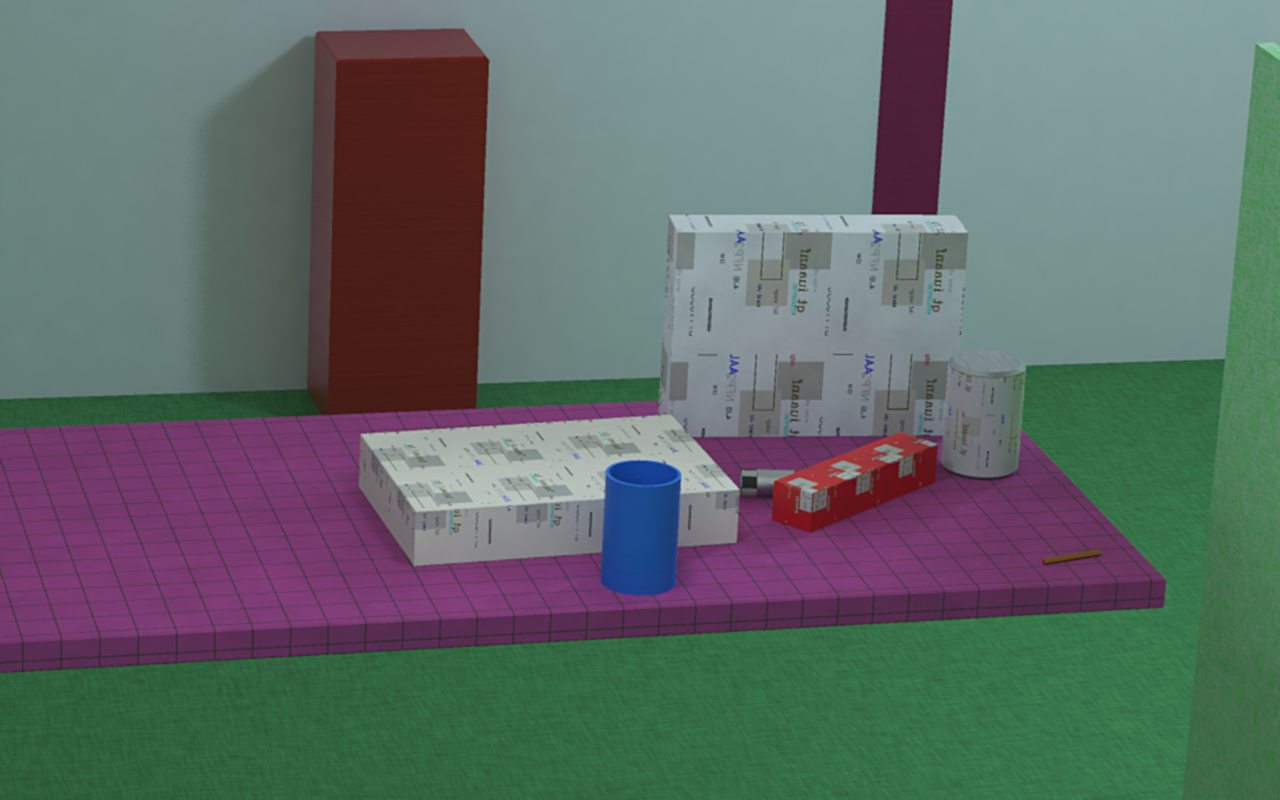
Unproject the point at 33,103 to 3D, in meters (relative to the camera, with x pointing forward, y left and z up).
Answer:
(6.356, 0.869, 0.425)

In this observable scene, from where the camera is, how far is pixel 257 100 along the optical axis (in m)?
6.430

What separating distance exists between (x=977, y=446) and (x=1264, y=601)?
44.0 cm

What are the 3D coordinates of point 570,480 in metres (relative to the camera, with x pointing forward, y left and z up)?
(4.044, 0.063, -0.073)

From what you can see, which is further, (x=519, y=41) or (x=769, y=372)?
(x=519, y=41)

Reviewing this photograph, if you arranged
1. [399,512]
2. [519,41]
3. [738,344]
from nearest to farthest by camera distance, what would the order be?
1. [399,512]
2. [738,344]
3. [519,41]

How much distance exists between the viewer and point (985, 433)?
166.46 inches

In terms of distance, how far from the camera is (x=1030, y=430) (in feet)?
21.584

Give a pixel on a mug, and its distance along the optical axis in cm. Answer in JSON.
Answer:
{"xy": [640, 527], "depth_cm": 391.0}

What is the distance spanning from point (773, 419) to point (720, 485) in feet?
0.950

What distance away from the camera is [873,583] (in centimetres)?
398.6

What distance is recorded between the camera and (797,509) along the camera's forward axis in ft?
13.446

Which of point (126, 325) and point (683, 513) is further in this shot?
point (126, 325)

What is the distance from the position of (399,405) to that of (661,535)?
8.421 feet

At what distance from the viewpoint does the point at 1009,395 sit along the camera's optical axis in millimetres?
4222

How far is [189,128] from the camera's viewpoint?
642.1 centimetres

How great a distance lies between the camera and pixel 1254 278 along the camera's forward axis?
4490mm

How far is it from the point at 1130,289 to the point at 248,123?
4.620 feet
